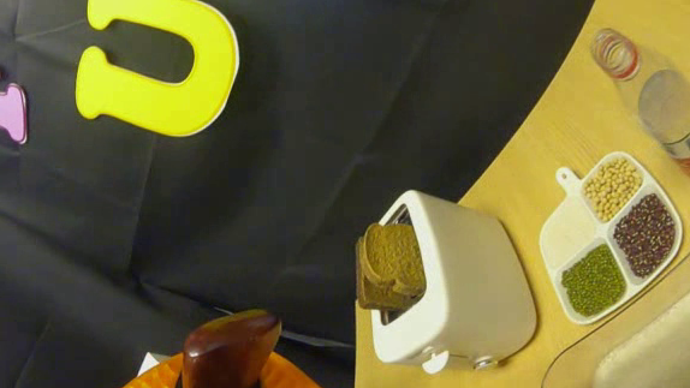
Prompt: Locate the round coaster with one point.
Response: I can't tell, because I don't see any round coaster.

Prompt: distance camera the point at (346,54)
No need to be exact.
Response: 588 mm

Prompt: Do you see a white toaster anywhere? (Y/N)
Response: Y

Prompt: Tell me the distance from the viewpoint to the point at (55,336). No need to be exact.
Response: 822 mm

